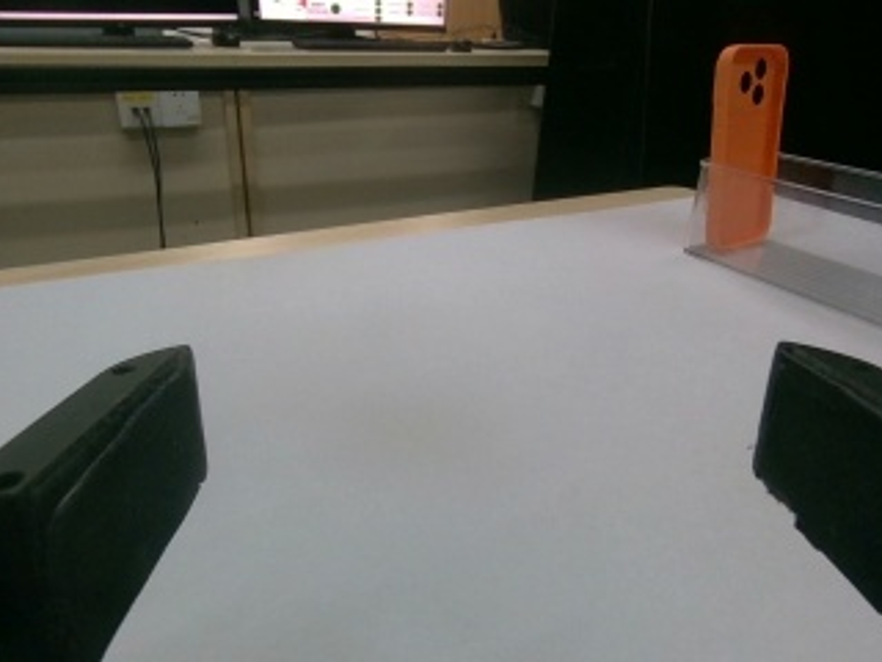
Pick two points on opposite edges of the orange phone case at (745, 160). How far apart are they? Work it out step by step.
Physical size: about 14.8 cm
Opposite edges: (741, 243), (752, 44)
Size in pixels = sqrt((752 - 741)^2 + (243 - 44)^2) = 199 px
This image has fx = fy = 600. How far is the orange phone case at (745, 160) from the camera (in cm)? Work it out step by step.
Depth = focal length * physical size / size in pixels = 600 * 14.8 / 199 = 44.6 cm
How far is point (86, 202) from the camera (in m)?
1.341
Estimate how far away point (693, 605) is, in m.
0.192
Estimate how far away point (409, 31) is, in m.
1.868
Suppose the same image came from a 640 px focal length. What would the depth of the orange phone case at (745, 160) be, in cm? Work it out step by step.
Depth = focal length * physical size / size in pixels = 640 * 14.8 / 199 = 47.6 cm
